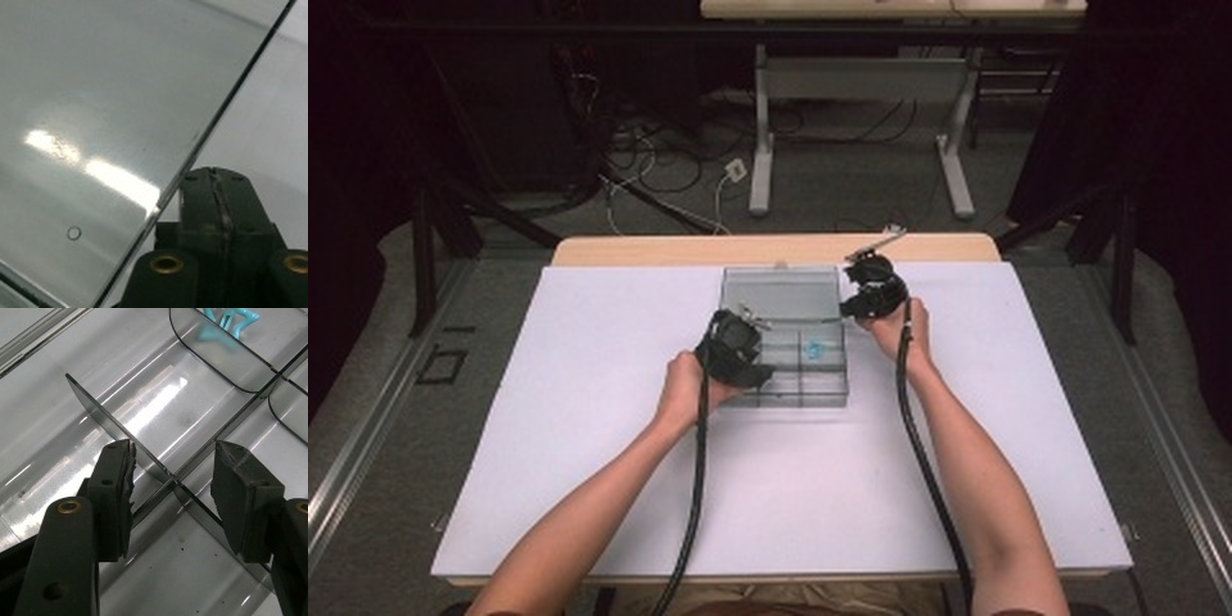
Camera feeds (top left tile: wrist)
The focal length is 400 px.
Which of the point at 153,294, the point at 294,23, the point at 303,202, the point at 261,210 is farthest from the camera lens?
the point at 294,23

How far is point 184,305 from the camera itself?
5.9 cm

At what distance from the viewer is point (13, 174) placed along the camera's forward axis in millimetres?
141

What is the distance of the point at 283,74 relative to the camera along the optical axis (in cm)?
13.9

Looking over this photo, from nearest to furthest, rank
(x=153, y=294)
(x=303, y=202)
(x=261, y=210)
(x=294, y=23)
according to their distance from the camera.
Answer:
1. (x=153, y=294)
2. (x=261, y=210)
3. (x=303, y=202)
4. (x=294, y=23)

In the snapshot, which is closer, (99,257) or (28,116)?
(99,257)

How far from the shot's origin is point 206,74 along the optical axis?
0.144m

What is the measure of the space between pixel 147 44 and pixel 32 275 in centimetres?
9.2

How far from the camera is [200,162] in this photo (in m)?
0.132

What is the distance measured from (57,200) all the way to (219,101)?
0.065m

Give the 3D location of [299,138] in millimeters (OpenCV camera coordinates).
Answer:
(48, -5, 129)

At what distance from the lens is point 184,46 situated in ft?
0.493

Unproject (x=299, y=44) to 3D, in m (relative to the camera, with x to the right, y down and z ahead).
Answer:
(0.052, -0.039, 0.142)

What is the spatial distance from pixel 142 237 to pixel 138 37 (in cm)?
7.7

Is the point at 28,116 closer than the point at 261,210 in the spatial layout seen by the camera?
No

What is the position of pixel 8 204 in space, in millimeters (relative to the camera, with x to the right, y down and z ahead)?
(-49, 17, 137)

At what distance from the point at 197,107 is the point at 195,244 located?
73 millimetres

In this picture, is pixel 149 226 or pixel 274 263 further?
pixel 149 226

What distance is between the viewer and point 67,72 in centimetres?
15.5

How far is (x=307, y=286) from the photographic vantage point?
63 mm

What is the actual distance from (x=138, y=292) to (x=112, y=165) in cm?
7.7

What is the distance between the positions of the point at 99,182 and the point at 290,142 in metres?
0.065

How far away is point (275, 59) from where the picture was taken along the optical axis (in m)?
0.141
